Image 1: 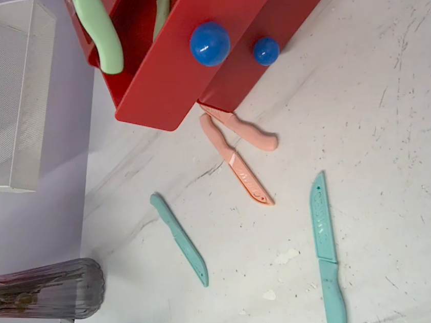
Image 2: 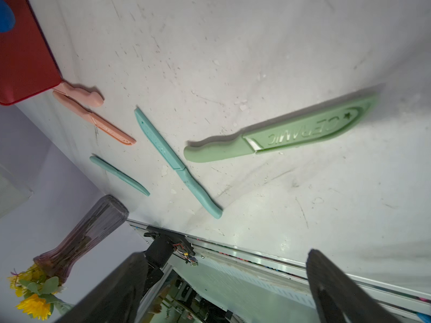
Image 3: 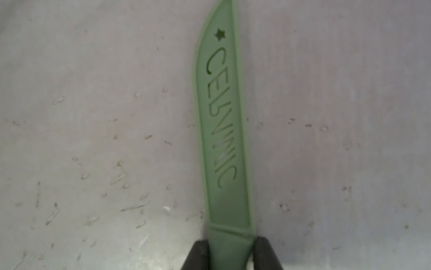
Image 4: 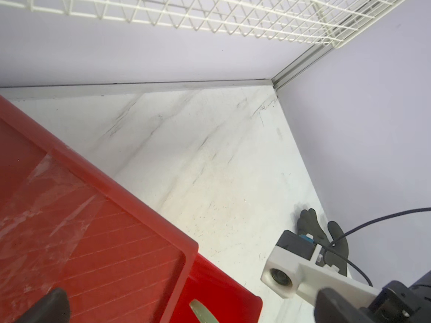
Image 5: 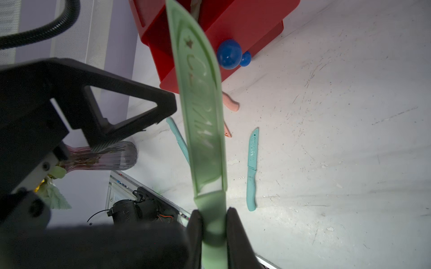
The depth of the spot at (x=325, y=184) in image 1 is 38.4cm.
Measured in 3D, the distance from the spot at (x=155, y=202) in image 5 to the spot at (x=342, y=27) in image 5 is 61.3cm.
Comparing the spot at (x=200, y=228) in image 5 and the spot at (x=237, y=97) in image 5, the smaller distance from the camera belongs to the spot at (x=200, y=228) in image 5.
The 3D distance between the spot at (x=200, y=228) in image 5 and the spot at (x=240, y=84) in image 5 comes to 33.9cm.
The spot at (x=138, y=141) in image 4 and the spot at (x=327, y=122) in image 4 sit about 51.9cm from each other.
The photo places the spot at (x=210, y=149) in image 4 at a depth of 53.0cm.
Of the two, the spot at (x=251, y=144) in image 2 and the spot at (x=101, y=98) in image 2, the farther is the spot at (x=101, y=98) in image 2.
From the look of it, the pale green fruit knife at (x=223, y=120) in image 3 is 8.7cm from the camera.
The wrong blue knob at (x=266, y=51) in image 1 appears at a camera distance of 40.3cm.
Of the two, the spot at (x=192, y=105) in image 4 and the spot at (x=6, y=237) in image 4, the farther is the spot at (x=192, y=105) in image 4.
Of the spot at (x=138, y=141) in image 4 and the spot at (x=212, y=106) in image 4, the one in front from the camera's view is the spot at (x=138, y=141) in image 4.
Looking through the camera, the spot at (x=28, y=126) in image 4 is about 15.2cm away.
